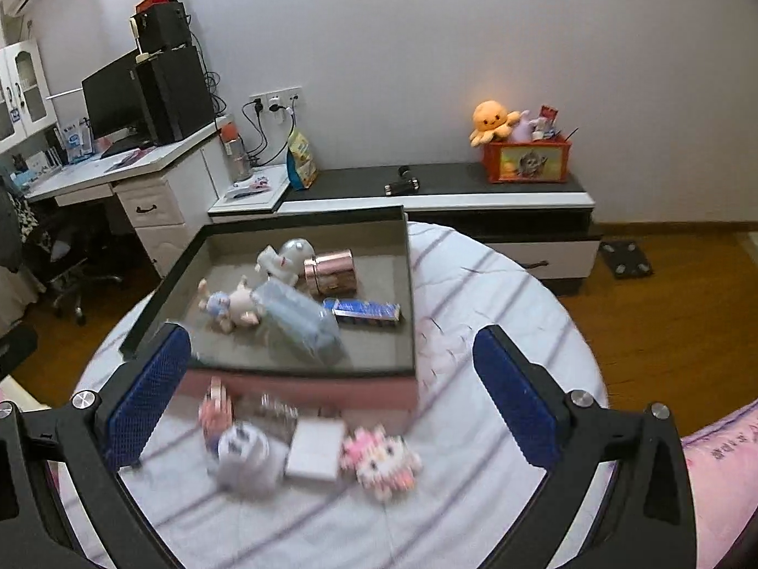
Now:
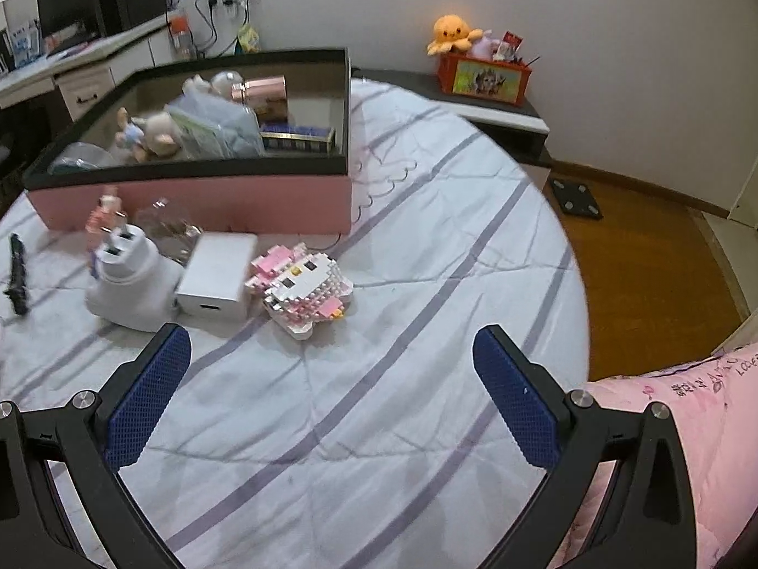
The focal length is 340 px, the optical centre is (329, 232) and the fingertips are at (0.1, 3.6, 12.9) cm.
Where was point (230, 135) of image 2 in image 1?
[313, 333]
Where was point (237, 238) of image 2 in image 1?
[329, 424]
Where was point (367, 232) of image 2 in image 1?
[431, 408]
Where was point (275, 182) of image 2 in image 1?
[358, 384]
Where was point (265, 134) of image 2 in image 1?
[339, 313]
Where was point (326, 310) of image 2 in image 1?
[401, 481]
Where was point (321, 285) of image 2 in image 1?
[398, 466]
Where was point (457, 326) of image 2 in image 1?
[497, 482]
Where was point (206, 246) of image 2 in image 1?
[305, 432]
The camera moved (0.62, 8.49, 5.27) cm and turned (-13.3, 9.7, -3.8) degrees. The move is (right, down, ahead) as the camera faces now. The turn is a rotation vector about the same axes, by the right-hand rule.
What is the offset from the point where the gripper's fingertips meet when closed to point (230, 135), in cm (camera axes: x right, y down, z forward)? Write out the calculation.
In image 1: (313, 333)
Lens distortion: too large to triangulate
Depth by eye ≈ 22.2 cm
Right of the camera ≈ -6.9 cm
Down from the camera ≈ -6.7 cm
Offset = (right, down, depth) - fingertips = (-6.9, -6.7, 22.2) - (0.1, 3.6, 12.9) = (-7.0, -10.3, 9.3) cm
Would closing now pinch that exact spot? no
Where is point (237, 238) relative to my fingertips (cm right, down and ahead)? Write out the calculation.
In image 1: (329, 424)
Lens distortion: too large to triangulate
Depth by eye ≈ 19.9 cm
Right of the camera = (x - centre x) · depth / focal length = (237 - 329) · 19.9 / 340 = -5.4 cm
Down from the camera = (y - centre y) · depth / focal length = (238 - 232) · 19.9 / 340 = 0.4 cm
Offset = (right, down, depth) - fingertips = (-5.4, 0.4, 19.9) - (0.1, 3.6, 12.9) = (-5.5, -3.2, 7.0) cm
Would closing now pinch that exact spot? no
